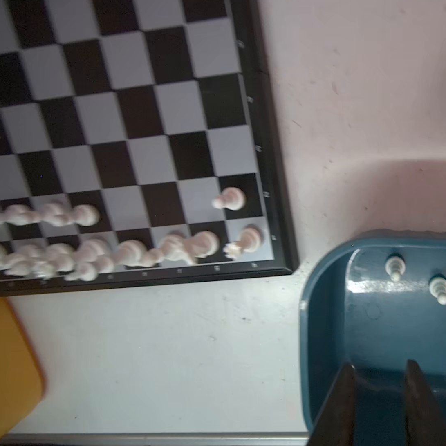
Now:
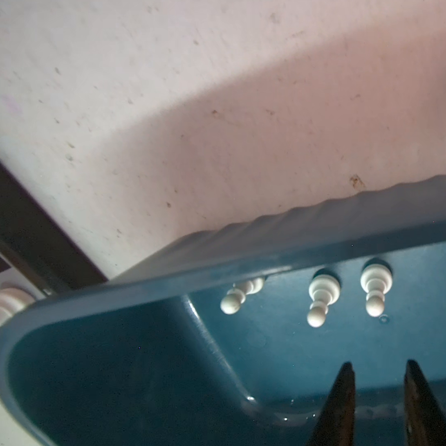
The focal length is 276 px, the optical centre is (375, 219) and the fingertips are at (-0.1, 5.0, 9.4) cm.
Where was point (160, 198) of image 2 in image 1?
[363, 203]
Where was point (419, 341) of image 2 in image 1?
out of view
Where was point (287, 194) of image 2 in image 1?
[439, 224]
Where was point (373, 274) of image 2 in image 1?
out of view
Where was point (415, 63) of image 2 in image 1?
out of view
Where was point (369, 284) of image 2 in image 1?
out of view
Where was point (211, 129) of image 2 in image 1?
[413, 177]
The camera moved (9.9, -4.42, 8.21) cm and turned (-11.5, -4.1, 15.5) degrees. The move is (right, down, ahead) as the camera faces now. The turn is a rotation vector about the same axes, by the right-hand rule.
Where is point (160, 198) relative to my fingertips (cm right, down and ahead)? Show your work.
Match in image 1: (363, 203)
Lens distortion: small
Without the rotation = (363, 203) rotated by (11.5, 4.1, -15.5) degrees = (371, 148)
Shift in x = 371 - 160 = 211 px
Pixels from centre = 371 - 375 = -4 px
Depth = (focal length * move right - pixels from centre * move ahead) / shift = (276 * 9.9 - (-4) * 8.21) / 211 = (2732.4 - (-32.84)) / 211 = 2765.24 / 211 = 13.1 cm
Right of the camera = (x - centre x) * depth / focal length = (160 - 375) * 13.1 / 276 = -10.2 cm
Down from the camera = (y - centre y) * depth / focal length = (198 - 219) * 13.1 / 276 = -1.0 cm
Offset = (right, down, depth) - fingertips = (-10.2, -1.0, 13.1) - (-0.1, 5.0, 9.4) = (-10.1, -6.0, 3.7) cm
Between the fingers? no
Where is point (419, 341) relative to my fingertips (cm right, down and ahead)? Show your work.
Match in image 1: out of view, so can't triangulate
Depth ~ 15.8 cm
Right of the camera ~ 2.5 cm
Down from the camera ~ 6.5 cm
Offset = (right, down, depth) - fingertips = (2.5, 6.5, 15.8) - (-0.1, 5.0, 9.4) = (2.6, 1.5, 6.4) cm
Between the fingers? no
